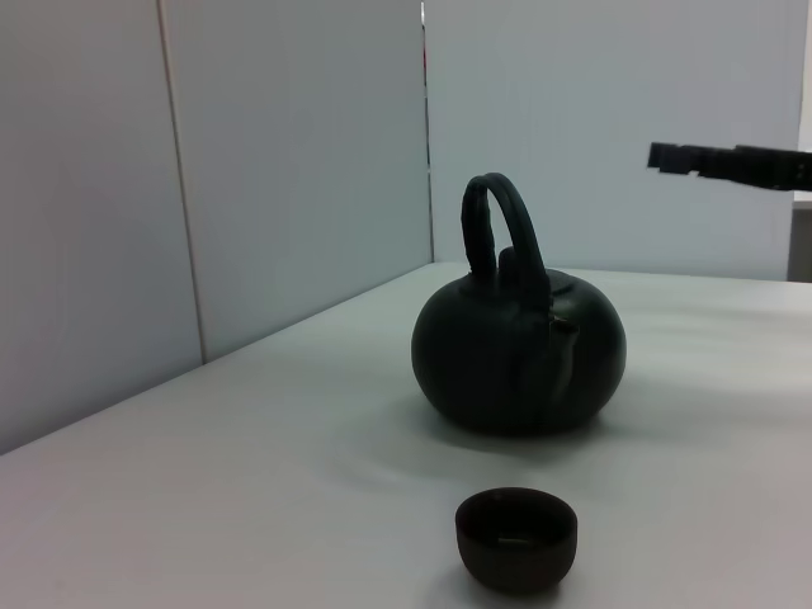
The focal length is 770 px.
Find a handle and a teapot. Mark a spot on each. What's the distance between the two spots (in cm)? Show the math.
Handle: at (477, 234), depth ≈ 51.5 cm
Teapot: at (520, 341), depth ≈ 42.9 cm
Difference across the image ≈ 7.0 cm
Depth difference = 51.5 - 42.9 = 8.6 cm
Straight-line distance = sqrt(difference across the image^2 + depth difference^2) = sqrt(7.0^2 + 8.6^2) = 11.1 cm
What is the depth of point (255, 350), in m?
0.670
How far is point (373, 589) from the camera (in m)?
0.334
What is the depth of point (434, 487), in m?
0.415
